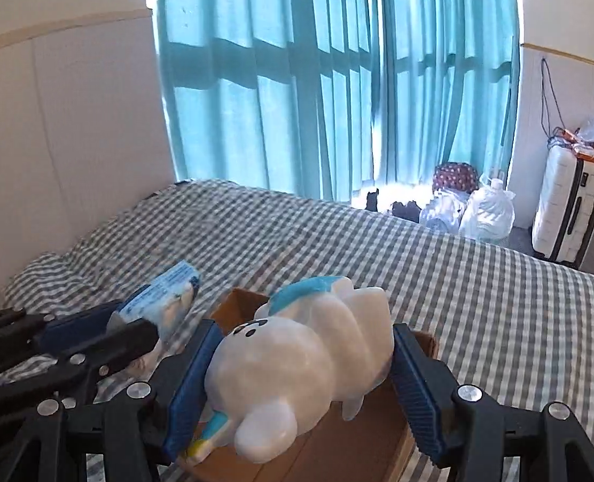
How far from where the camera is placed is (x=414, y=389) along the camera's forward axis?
0.260ft

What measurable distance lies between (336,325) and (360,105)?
1968 millimetres

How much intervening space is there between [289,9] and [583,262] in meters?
1.911

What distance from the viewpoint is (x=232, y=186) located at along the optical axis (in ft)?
2.617

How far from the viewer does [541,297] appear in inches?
14.53

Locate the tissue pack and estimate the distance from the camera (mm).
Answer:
(165, 299), 166 mm

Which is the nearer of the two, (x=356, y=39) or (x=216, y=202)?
(x=216, y=202)

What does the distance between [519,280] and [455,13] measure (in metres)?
1.956

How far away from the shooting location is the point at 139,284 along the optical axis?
0.521 meters

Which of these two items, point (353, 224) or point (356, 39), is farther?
point (356, 39)

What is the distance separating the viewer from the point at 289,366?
0.264 feet

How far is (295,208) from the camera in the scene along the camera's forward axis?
667 millimetres

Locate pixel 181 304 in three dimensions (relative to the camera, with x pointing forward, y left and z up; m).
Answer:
(0.173, 0.064, -0.035)

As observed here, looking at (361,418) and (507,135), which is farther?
(507,135)

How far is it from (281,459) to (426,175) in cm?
220.6

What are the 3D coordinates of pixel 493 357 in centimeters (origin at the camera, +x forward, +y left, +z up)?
(32.7, -23.6, -14.1)

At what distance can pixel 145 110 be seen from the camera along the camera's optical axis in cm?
71.8

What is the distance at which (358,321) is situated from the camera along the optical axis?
0.093m

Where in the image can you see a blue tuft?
(215, 424)
